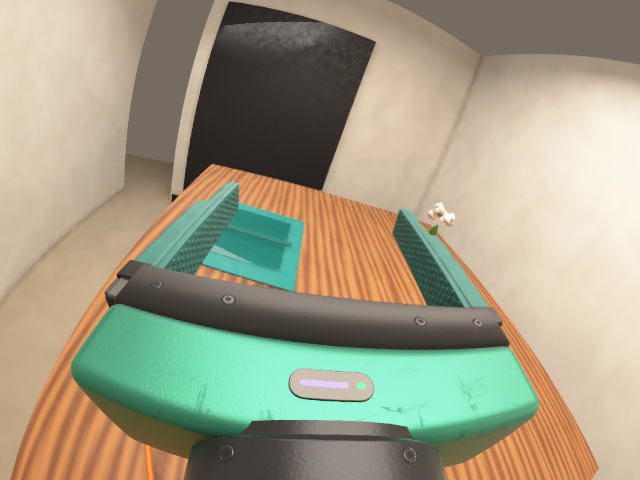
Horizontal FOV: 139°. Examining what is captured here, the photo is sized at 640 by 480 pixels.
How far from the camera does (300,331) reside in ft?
0.216

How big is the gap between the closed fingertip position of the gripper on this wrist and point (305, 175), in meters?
2.329

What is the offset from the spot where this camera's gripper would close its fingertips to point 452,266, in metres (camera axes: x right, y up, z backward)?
(0.074, -0.040, 0.075)

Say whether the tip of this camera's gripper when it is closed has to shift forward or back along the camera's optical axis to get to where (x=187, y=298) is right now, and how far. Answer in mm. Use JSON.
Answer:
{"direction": "back", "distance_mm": 139}

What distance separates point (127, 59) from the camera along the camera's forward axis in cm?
152.4

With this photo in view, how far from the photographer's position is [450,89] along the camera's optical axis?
7.007 feet

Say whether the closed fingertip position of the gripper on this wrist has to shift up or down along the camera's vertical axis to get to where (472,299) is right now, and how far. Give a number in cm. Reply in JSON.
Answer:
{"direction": "down", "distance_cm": 5.3}

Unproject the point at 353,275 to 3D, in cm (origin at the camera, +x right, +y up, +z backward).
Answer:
(12.5, -13.3, -97.4)

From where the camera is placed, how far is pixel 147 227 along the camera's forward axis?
6.416 feet

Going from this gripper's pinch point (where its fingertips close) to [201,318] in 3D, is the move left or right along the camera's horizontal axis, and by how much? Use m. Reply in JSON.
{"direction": "left", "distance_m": 0.030}

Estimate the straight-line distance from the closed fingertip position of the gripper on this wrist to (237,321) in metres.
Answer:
0.151

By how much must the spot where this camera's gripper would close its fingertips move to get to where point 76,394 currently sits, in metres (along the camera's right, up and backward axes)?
(-0.460, -0.318, -0.074)

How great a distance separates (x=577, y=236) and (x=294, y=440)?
1790 mm

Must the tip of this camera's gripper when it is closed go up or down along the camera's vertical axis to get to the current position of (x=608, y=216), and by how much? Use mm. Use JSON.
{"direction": "up", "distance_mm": 103}

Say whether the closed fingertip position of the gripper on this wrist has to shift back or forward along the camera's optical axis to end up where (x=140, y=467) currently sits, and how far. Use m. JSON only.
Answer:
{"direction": "forward", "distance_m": 0.036}

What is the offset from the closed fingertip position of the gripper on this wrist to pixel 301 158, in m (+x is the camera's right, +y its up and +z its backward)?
(-0.171, 0.734, -2.159)

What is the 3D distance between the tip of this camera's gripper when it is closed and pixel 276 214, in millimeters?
1004

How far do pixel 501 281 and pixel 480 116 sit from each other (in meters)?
1.540

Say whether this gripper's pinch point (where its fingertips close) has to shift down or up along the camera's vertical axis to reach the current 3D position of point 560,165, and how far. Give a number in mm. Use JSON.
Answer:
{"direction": "up", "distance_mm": 461}

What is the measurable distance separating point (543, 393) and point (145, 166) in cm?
434.9
